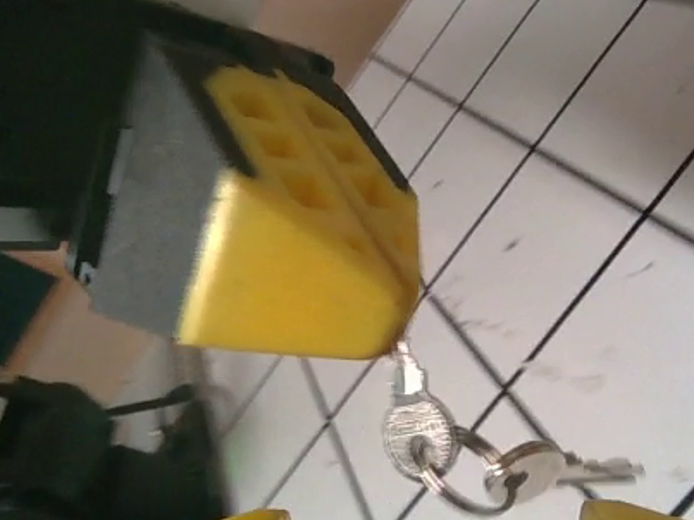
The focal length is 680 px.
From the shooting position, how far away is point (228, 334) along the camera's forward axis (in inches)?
4.85

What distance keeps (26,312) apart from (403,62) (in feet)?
1.523

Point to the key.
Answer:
(419, 424)

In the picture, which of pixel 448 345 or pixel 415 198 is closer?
pixel 415 198

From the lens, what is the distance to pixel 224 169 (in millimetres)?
116

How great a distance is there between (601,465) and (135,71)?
20.6 cm

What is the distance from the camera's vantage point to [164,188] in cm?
12.8

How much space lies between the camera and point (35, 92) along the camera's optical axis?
0.143m

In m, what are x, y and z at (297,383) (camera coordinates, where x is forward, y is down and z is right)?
(0.466, 0.084, -0.033)

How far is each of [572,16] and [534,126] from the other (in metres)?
0.077

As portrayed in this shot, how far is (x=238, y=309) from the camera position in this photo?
12.1 centimetres

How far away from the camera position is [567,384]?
27.6 cm

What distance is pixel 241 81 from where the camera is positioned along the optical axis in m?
0.140

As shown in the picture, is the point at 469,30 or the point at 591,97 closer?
the point at 591,97

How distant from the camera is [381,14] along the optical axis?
67.5 centimetres

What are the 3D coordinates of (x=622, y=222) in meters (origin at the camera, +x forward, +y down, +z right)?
(0.292, -0.017, 0.122)

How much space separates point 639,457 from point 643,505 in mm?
17

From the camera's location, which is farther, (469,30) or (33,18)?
(469,30)
